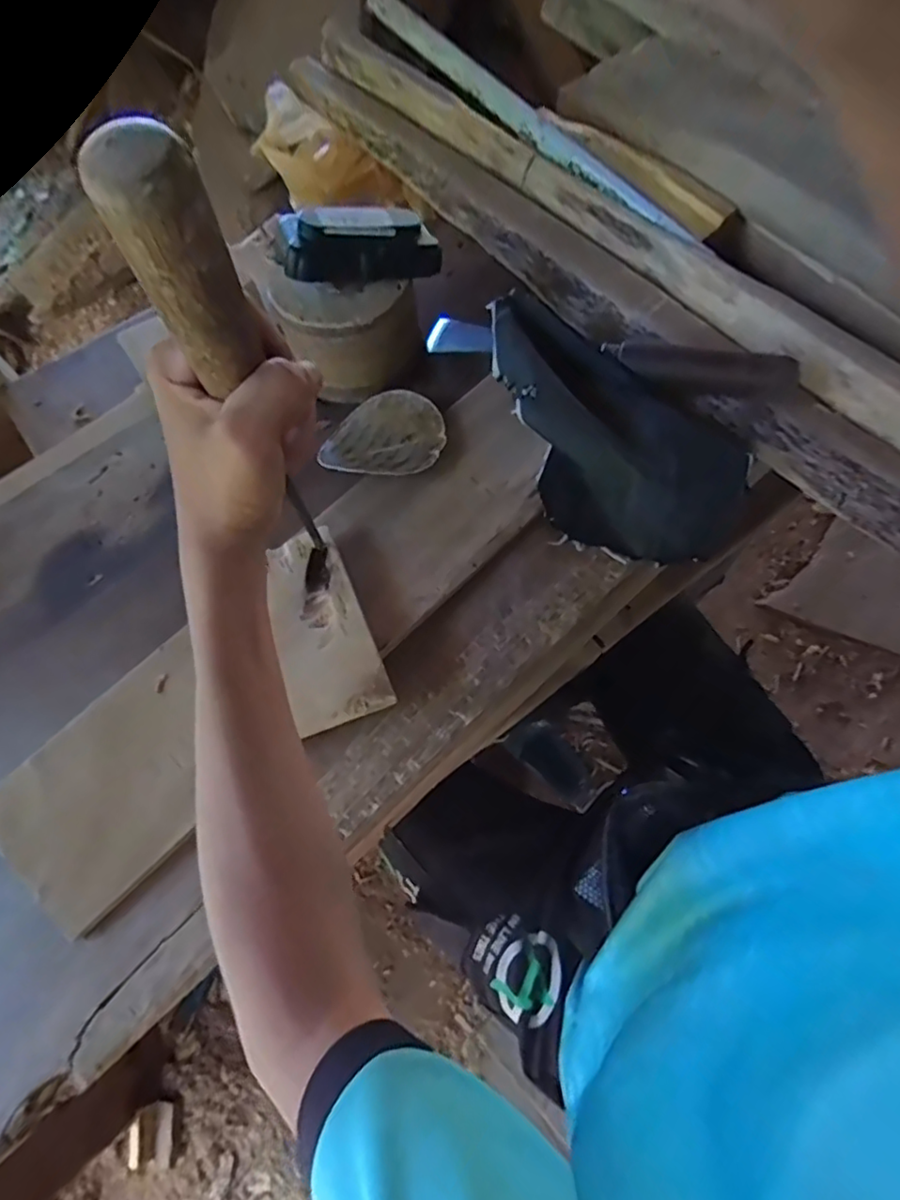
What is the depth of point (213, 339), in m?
0.251
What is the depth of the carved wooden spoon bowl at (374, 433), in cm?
43.3
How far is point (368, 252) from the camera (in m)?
0.384
